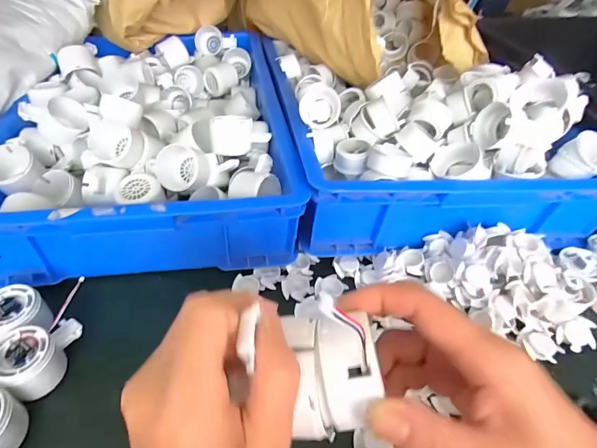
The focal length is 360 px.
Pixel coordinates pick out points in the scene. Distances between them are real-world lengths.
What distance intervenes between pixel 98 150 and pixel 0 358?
266 millimetres

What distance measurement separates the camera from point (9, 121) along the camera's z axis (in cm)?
49.3

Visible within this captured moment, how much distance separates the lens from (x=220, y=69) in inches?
26.81

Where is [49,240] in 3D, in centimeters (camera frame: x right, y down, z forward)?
(-28.7, 1.9, 38.5)

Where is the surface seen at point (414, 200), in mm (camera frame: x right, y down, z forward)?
(133, -27, 436)

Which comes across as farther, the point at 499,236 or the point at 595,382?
the point at 499,236

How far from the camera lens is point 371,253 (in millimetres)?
491

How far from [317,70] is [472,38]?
0.792 feet

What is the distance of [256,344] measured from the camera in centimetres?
15.4

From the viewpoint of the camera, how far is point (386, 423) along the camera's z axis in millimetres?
157

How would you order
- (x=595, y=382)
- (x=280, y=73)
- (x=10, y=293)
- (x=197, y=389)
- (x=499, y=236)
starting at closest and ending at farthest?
(x=197, y=389)
(x=10, y=293)
(x=595, y=382)
(x=499, y=236)
(x=280, y=73)

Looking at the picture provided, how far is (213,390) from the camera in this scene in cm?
13.4

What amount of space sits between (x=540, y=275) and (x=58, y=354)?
1.777ft

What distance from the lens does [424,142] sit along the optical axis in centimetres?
46.3

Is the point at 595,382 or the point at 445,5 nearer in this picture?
the point at 595,382

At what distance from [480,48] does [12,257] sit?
0.725 meters

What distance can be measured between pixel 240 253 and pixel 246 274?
2.9 cm

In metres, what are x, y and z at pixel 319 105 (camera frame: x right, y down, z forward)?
(0.027, -0.169, 0.518)

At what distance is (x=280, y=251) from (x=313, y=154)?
0.132 meters

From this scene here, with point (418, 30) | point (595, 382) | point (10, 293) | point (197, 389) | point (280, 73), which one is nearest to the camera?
point (197, 389)

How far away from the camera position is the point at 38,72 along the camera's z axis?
54.2 cm

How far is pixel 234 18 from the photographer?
95.1cm

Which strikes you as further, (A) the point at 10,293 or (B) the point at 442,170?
(B) the point at 442,170
